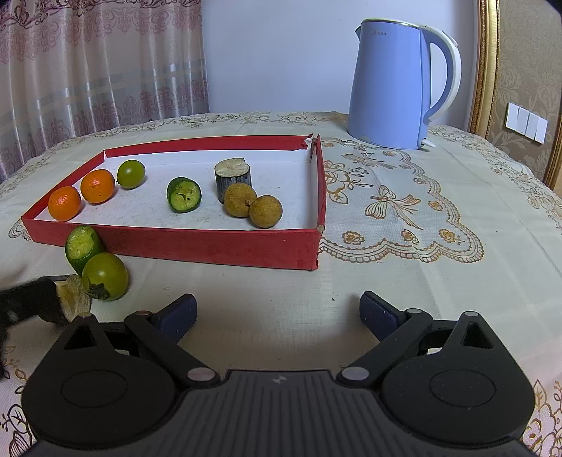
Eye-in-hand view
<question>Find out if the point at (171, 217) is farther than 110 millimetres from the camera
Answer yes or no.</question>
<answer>yes</answer>
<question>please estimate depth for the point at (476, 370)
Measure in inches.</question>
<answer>1.8 inches</answer>
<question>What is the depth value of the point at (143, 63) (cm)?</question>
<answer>86.5 centimetres</answer>
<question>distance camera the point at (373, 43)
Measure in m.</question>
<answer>0.328 metres</answer>
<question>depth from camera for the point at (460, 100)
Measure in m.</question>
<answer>0.690 metres</answer>
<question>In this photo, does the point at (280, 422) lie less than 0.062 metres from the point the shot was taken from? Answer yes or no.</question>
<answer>yes</answer>
